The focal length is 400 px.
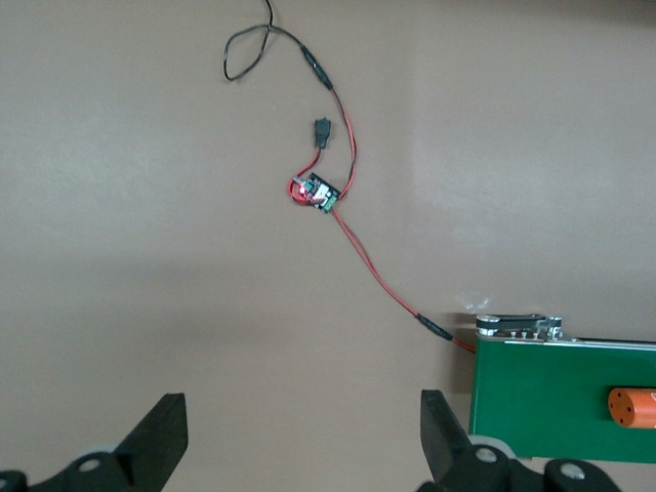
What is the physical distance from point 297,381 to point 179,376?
0.555 feet

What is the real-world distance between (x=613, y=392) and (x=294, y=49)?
60.3 cm

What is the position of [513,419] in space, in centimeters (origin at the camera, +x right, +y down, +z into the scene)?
(23.2, 21.6, 50.2)

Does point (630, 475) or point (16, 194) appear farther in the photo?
point (630, 475)

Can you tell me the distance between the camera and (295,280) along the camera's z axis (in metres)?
0.556

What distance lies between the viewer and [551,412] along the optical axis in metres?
0.501

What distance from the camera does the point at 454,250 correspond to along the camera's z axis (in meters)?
0.554

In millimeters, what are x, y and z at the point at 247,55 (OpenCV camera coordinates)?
(-113, -262, 532)

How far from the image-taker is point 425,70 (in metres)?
0.534

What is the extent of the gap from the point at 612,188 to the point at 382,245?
32.9 centimetres

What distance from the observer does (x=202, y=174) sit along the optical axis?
0.544m

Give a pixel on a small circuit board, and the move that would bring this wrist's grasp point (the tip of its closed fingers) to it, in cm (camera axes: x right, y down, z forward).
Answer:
(322, 193), offset (-0.2, -13.9, 37.1)

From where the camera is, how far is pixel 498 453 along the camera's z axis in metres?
0.105

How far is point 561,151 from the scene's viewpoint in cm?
54.3

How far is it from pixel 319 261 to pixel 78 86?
0.405 metres

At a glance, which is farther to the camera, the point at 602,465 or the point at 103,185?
the point at 602,465

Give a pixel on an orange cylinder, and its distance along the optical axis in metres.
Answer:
(633, 408), 0.462 metres

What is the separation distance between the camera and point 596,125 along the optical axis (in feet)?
1.774
